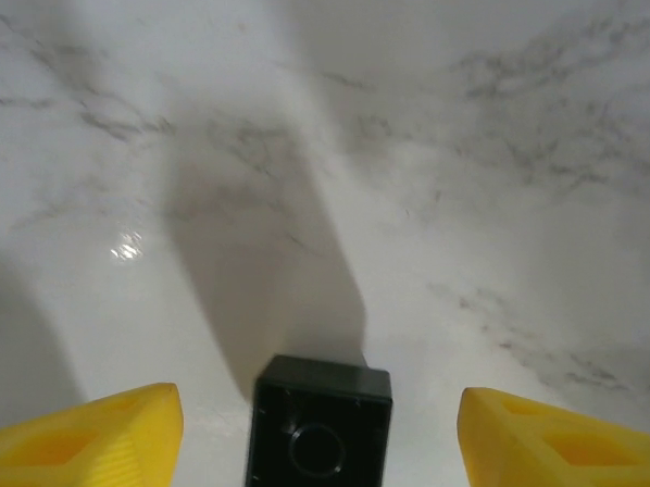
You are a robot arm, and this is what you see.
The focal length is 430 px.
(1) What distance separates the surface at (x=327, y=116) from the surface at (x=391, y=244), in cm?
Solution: Roughly 3.9 centimetres.
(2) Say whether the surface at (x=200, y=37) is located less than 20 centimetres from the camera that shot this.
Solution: Yes.
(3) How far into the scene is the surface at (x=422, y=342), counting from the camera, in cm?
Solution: Roughly 11.6 centimetres.
